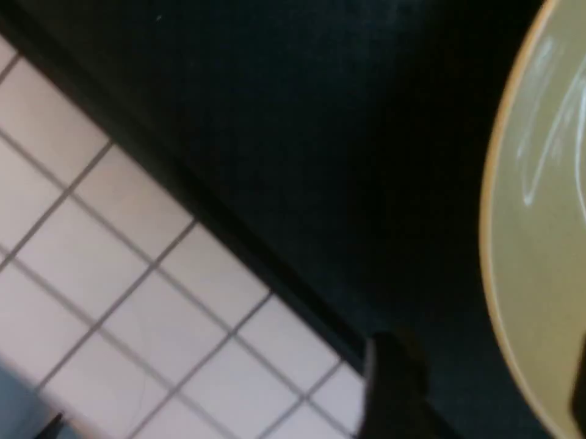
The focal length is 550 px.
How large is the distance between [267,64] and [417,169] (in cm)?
7.8

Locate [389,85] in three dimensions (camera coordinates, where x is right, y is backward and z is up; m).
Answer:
(0.040, -0.230, 0.055)

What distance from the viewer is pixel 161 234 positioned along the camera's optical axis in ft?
0.810

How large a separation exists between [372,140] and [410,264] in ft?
0.197

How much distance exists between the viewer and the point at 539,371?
0.203m

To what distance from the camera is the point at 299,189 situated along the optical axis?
0.792 ft

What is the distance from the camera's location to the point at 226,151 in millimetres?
236

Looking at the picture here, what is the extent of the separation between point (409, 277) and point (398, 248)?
0.050 feet

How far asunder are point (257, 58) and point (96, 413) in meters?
0.187

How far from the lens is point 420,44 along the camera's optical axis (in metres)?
0.227

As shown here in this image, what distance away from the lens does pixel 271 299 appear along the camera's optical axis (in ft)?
0.848

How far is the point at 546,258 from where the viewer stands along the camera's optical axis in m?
0.235

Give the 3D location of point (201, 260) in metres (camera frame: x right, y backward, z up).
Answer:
(-0.042, -0.251, -0.019)

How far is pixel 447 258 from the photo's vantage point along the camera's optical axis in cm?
25.3

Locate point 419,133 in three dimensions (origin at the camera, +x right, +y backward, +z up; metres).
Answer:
(0.054, -0.237, 0.037)

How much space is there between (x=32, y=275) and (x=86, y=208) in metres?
0.042

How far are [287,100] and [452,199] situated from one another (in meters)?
0.084

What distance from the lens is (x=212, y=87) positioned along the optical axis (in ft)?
0.743
